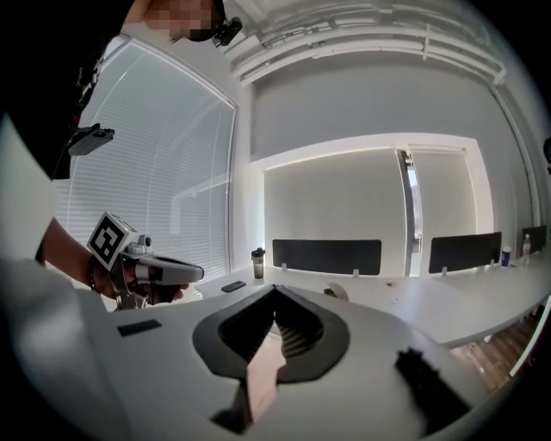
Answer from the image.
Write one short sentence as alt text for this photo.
A fisheye view of a black gripper over a white desk, with a person holding a device on the left.

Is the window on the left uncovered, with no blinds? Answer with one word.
No

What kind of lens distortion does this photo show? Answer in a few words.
Wide fisheye distortion

What's the distance from my viewpoint to the point at x=337, y=293 (millimeters)? No need to be exact. Number only.
496

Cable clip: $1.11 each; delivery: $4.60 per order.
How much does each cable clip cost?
Each cable clip costs $1.11.

Answer this for the image: the spot at pixel x=366, y=195 closer to the camera than the spot at pixel x=235, y=286?
no

